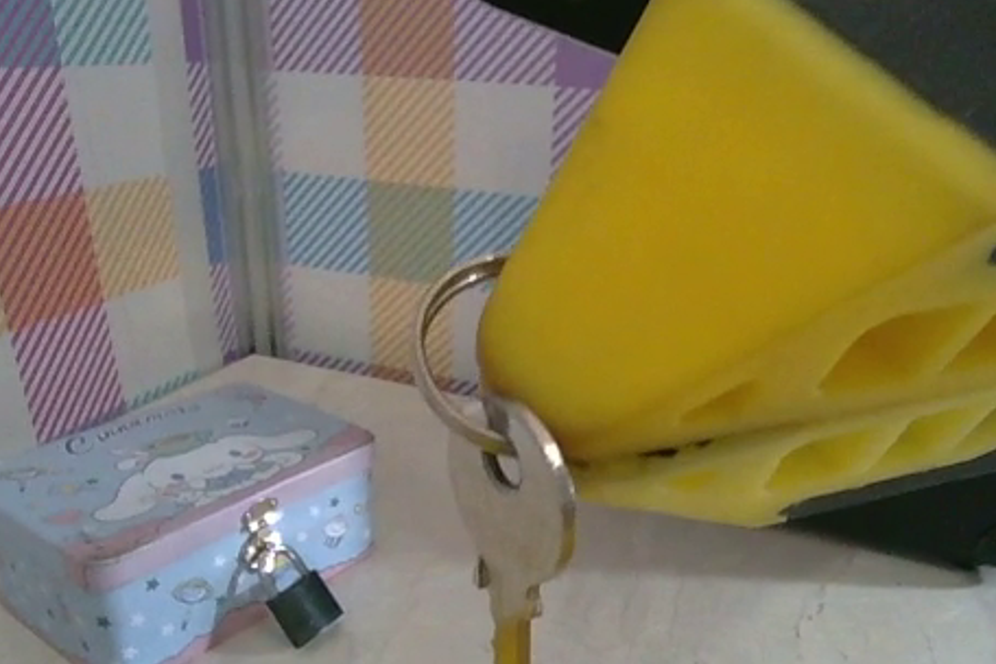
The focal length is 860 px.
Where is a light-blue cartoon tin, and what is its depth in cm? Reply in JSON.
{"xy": [103, 551], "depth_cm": 37.0}
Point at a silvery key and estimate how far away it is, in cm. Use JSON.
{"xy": [520, 551], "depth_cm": 8.3}
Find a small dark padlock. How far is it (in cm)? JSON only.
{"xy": [300, 601], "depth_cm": 42.9}
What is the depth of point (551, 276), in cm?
6.9
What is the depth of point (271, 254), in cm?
82.2
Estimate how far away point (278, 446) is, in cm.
46.9
